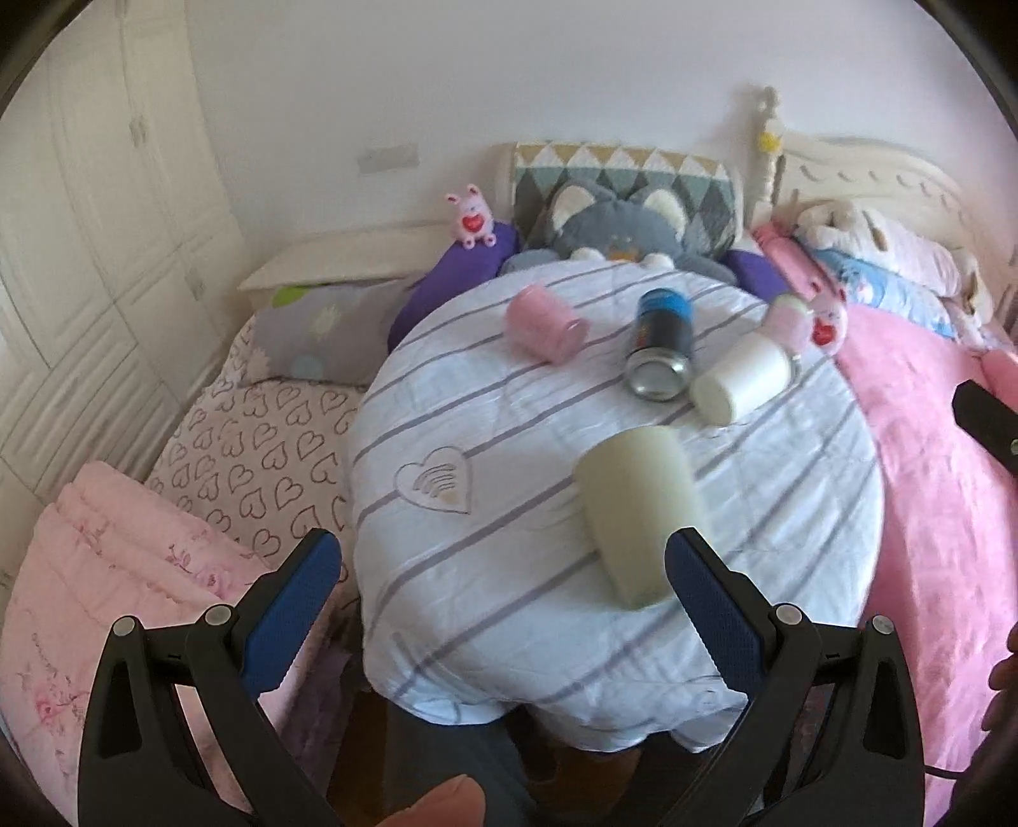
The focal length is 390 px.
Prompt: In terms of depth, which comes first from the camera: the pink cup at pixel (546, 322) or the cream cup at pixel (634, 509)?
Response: the cream cup

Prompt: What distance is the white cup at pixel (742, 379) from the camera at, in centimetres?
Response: 29.5 cm

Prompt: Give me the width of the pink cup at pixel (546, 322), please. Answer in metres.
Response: 0.087 m

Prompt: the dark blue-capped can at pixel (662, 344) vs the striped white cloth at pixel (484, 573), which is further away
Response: the dark blue-capped can

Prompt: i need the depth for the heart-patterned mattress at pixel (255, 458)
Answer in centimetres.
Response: 92.1 cm

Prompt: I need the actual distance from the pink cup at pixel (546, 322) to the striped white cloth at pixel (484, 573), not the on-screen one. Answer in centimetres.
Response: 23.5 cm

